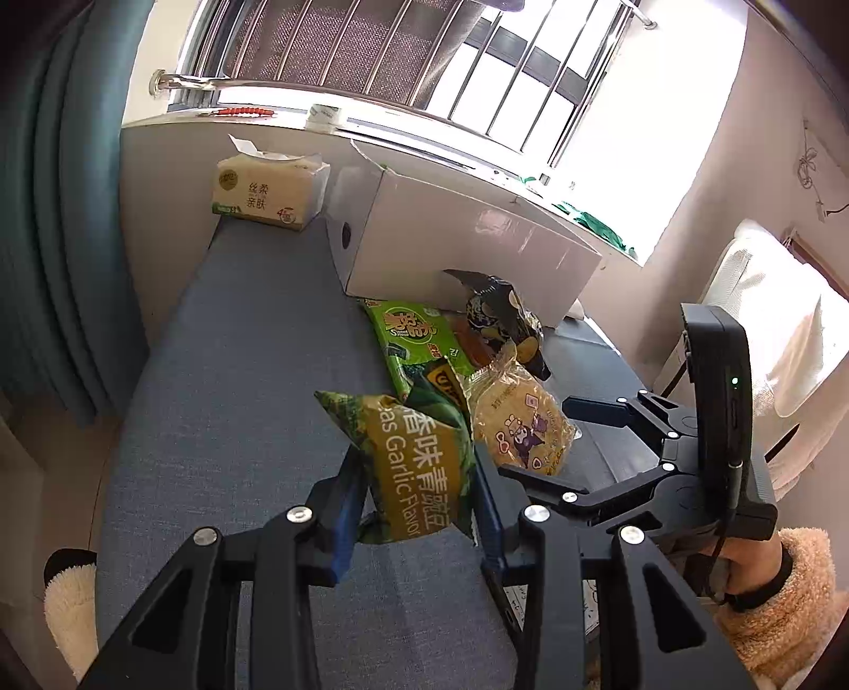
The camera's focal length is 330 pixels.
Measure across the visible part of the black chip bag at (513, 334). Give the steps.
Actual size: about 12.0 cm
Opposite edges: (463, 270), (547, 378)
Size in pixels = sqrt((547 - 463)^2 + (378 - 270)^2) = 137 px
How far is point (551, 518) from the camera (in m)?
0.07
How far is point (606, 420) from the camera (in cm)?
21.6
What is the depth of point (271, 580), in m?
0.05
